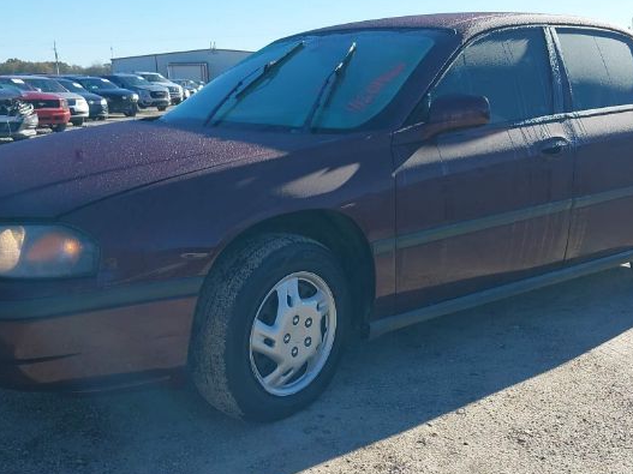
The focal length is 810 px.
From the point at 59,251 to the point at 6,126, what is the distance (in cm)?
1292

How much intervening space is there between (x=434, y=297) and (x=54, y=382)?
5.87 ft

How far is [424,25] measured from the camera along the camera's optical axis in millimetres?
4153

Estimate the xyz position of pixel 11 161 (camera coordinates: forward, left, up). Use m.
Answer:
(3.45, 1.29, 0.32)

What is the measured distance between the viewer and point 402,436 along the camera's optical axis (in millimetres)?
3243

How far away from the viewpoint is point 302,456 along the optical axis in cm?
308

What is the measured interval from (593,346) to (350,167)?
1792 millimetres

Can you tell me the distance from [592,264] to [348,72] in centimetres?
183

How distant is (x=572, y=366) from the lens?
156 inches

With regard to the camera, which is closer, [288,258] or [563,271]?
[288,258]

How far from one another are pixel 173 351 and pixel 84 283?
0.43m

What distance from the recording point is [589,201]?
4.38m

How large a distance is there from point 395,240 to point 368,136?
0.47 metres

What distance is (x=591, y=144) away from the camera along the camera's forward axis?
4358 mm

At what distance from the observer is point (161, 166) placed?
3.18m

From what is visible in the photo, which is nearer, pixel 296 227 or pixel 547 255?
pixel 296 227

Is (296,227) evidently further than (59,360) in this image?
Yes

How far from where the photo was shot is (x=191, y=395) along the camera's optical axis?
3.66 meters

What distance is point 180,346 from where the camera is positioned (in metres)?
3.02

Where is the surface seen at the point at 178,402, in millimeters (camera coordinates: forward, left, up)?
(3579, 615, -738)

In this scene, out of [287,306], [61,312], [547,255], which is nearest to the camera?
[61,312]

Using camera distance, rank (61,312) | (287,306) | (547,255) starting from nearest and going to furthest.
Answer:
(61,312)
(287,306)
(547,255)

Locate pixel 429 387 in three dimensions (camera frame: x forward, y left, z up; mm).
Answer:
(3732, -526, -700)
